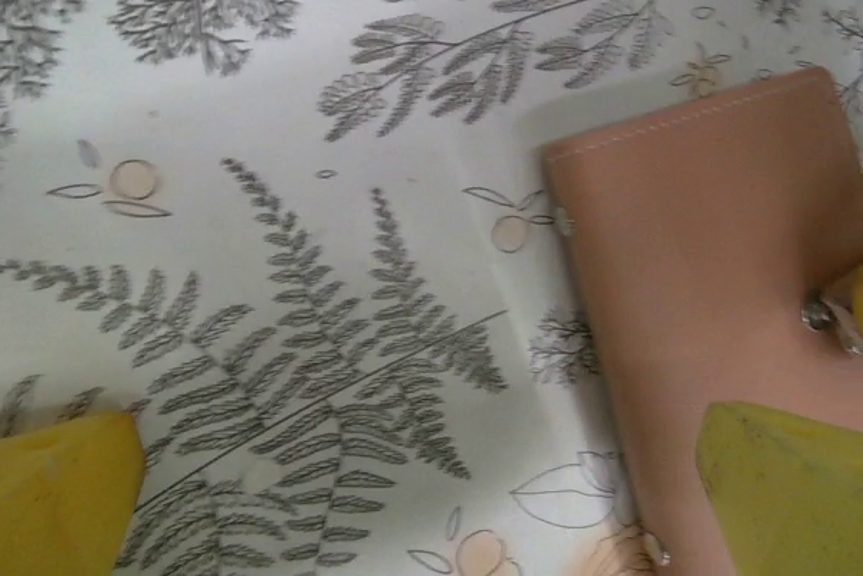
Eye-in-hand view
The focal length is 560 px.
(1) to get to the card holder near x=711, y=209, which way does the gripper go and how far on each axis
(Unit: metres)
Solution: Right 0.061 meters, up 0.026 meters, forward 0.036 meters
